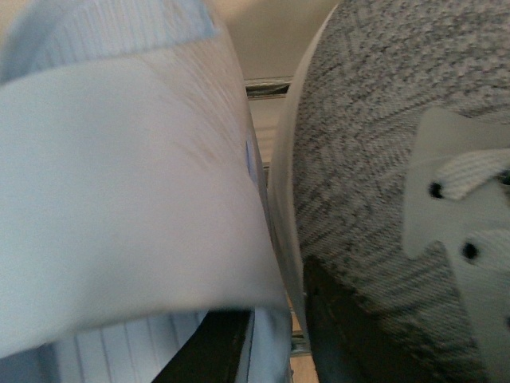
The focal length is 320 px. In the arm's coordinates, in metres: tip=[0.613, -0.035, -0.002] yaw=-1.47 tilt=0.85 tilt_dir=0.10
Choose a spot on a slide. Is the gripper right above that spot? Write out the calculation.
Slide: pixel (120, 200)
Going straight down, the gripper lands at: (280, 266)
Error right in the image ≈ -0.036 m
Error up in the image ≈ 0.009 m
Image right, in the arm's axes = (cos(yaw), sin(yaw)) = (cos(-1.47), sin(-1.47)) = (0.101, -0.995)
Image up, in the arm's axes = (-sin(yaw), cos(yaw)) = (0.995, 0.101)
Move = error right × image right + error up × image up = -0.036 × (0.101, -0.995) + 0.009 × (0.995, 0.101) = (0.005, 0.037) m
Target = tip + move = (0.613, -0.035) + (0.005, 0.037) = (0.618, 0.002) m
Length of the move = √(0.005² + 0.037²) = 0.037 m
Lined up (within 0.02 m)? 0.037 ≥ 0.02, so no
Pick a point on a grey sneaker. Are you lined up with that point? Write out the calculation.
Grey sneaker: pixel (358, 159)
Going straight down, the gripper lands at: (280, 266)
Error right in the image ≈ 0.023 m
Error up in the image ≈ 0.029 m
Image right, in the arm's axes = (cos(yaw), sin(yaw)) = (cos(-1.47), sin(-1.47)) = (0.101, -0.995)
Image up, in the arm's axes = (-sin(yaw), cos(yaw)) = (0.995, 0.101)
Move = error right × image right + error up × image up = 0.023 × (0.101, -0.995) + 0.029 × (0.995, 0.101) = (0.031, -0.020) m
Target = tip + move = (0.613, -0.035) + (0.031, -0.020) = (0.644, -0.055) m
Length of the move = √(0.031² + (-0.020)²) = 0.037 m
Lined up (within 0.02 m)? 0.037 ≥ 0.02, so no
